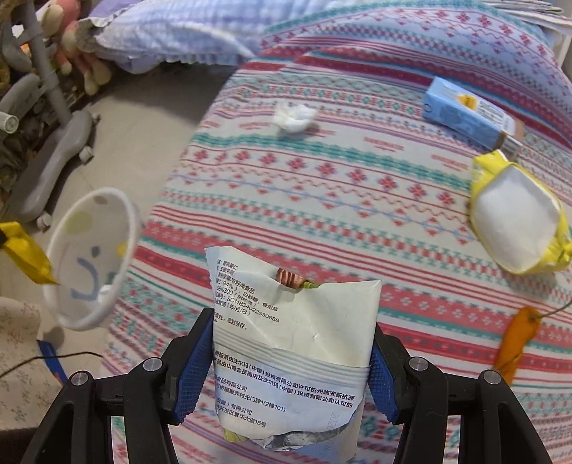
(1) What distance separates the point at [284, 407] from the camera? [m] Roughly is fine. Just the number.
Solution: 0.08
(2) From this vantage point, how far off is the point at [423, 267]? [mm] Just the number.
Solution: 167
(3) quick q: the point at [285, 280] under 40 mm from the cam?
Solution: no
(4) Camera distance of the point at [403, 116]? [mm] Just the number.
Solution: 214
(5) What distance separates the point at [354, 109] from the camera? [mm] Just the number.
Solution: 231
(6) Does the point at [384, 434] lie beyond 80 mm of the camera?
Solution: yes
